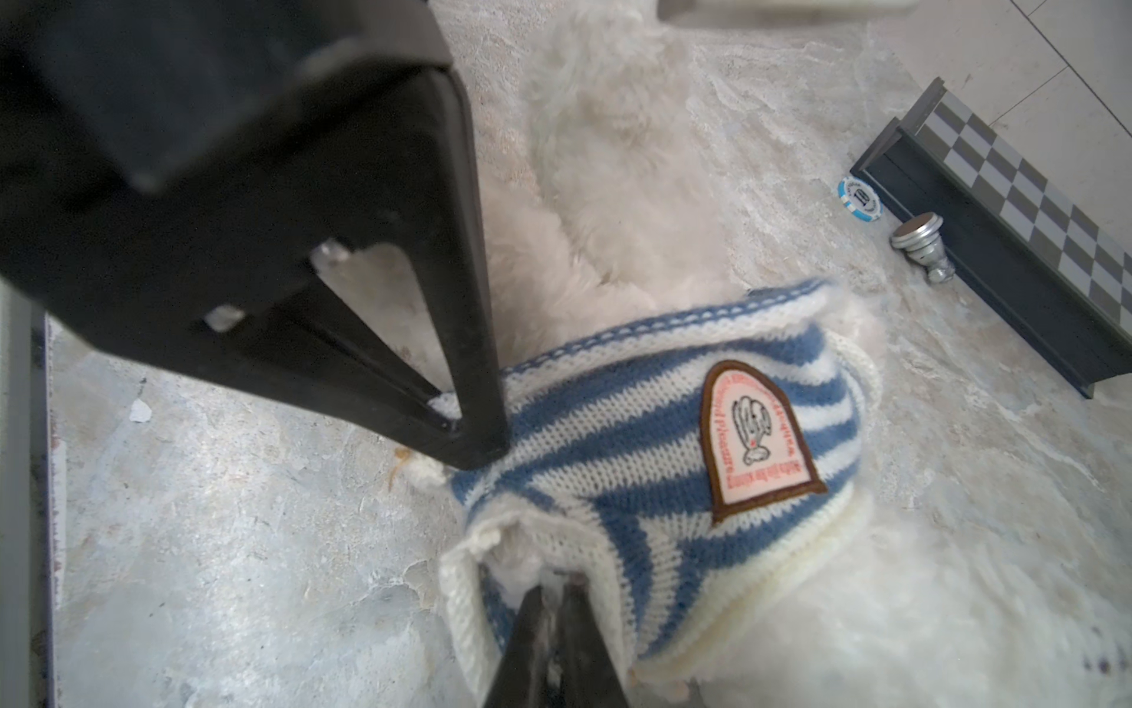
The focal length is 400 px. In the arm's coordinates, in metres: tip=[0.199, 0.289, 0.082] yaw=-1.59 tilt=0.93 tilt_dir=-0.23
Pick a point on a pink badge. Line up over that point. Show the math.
Pink badge: pixel (756, 432)
Where the gripper would land: (540, 609)
Offset right in the image ≈ 0.052 m
Offset up in the image ≈ 0.038 m
Image right, in the arm's axes = (cos(yaw), sin(yaw)) = (cos(-1.59), sin(-1.59)) = (-0.019, -1.000)
Image up, in the arm's axes = (-sin(yaw), cos(yaw)) = (1.000, -0.019)
Move = offset right × image right + offset up × image up = 0.052 × (-0.019, -1.000) + 0.038 × (1.000, -0.019) = (0.037, -0.053) m
Target = tip + move = (0.199, 0.289) + (0.037, -0.053) = (0.236, 0.236) m
Distance to move = √(0.037² + (-0.053)²) = 0.065 m
Already lined up (within 0.02 m)? 0.065 ≥ 0.02, so no
